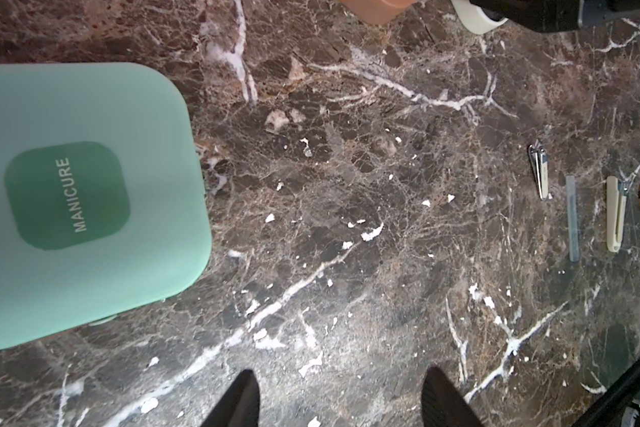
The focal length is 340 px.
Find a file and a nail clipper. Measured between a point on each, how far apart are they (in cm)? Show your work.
File: at (572, 218), depth ≈ 38.6 cm
Nail clipper: at (538, 170), depth ≈ 35.7 cm
Difference in the image plane ≈ 7.4 cm
Depth difference = 38.6 − 35.7 = 2.9 cm
Total distance = √(difference in the image plane² + depth difference²) = √(7.4² + 2.9²) = 7.9 cm
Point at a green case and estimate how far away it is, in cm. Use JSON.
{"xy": [39, 203], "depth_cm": 14.1}
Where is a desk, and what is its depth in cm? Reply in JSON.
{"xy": [385, 266], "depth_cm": 25.8}
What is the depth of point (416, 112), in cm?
28.1
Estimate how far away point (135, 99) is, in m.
0.160
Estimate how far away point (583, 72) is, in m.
0.417
